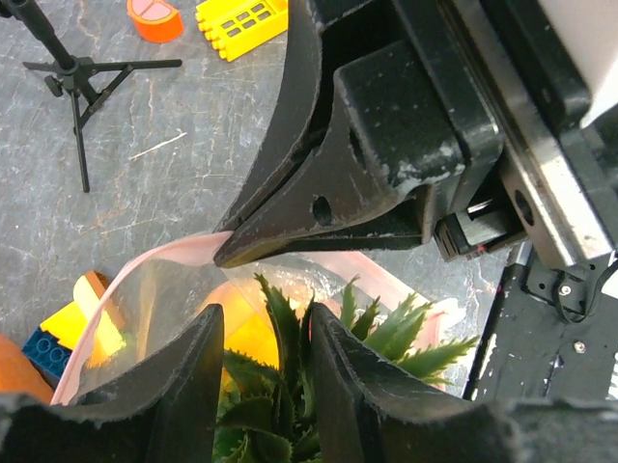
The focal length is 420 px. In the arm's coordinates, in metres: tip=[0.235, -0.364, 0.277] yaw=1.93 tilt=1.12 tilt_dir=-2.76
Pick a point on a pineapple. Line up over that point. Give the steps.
Pineapple: pixel (273, 406)
Spot straight below the gripper: (279, 314)
Error right in the picture ~ 0.001 m
Error up in the picture ~ -0.042 m
Picture right, in the arm's axes = (cos(yaw), sin(yaw)) = (cos(1.93), sin(1.93)) = (-0.352, 0.936)
Picture up, in the arm's axes = (-sin(yaw), cos(yaw)) = (-0.936, -0.352)
Move = error right * picture right + error up * picture up = 0.001 * (-0.352, 0.936) + (-0.042) * (-0.936, -0.352) = (0.039, 0.016) m
Goal = tip + move = (0.235, -0.364) + (0.039, 0.016) = (0.274, -0.348) m
Length of the move = sqrt(0.039**2 + 0.016**2) = 0.042 m
Already lined up (within 0.02 m)? 0.042 >= 0.02, so no
